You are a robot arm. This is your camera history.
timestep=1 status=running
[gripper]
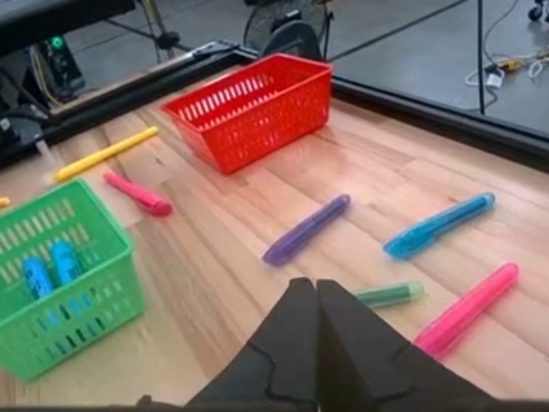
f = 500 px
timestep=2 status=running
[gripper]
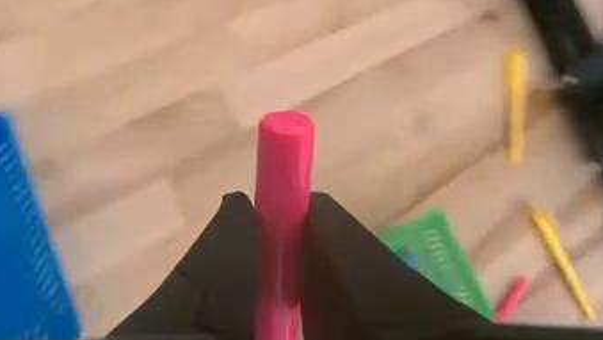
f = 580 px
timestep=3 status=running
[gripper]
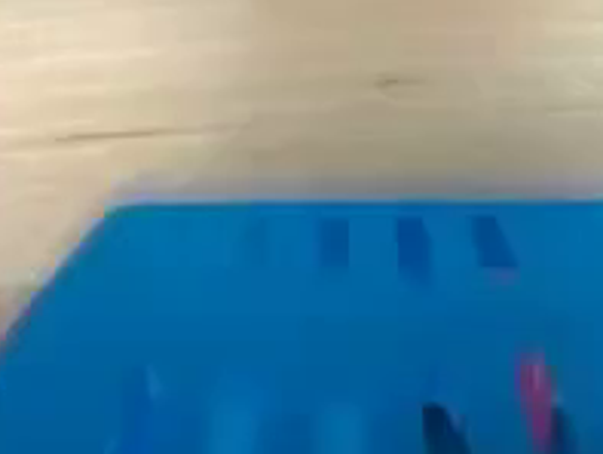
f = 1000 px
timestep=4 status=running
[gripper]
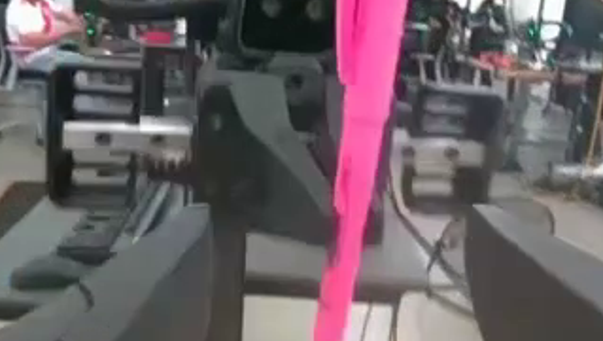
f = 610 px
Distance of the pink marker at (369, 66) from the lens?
6.1 inches.

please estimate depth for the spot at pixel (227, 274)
25.8 inches.

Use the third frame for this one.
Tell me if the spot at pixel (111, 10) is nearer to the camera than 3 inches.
No.

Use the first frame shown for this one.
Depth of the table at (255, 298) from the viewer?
13.0 inches.

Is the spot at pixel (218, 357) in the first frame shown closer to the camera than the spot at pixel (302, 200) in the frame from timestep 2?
No.

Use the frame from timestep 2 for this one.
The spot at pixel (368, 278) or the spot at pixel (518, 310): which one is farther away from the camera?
The spot at pixel (518, 310).

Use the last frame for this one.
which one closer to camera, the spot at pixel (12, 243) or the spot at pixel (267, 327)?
The spot at pixel (12, 243).

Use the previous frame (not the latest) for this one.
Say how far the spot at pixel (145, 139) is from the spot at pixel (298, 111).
0.9 inches.

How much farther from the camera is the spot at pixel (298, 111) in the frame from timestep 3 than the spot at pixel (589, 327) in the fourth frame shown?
2.9 inches.

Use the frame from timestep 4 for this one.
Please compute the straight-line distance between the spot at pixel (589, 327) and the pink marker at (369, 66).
3.7 inches.

